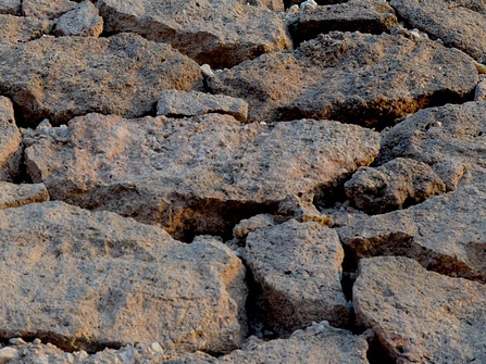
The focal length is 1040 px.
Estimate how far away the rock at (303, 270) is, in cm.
168.1
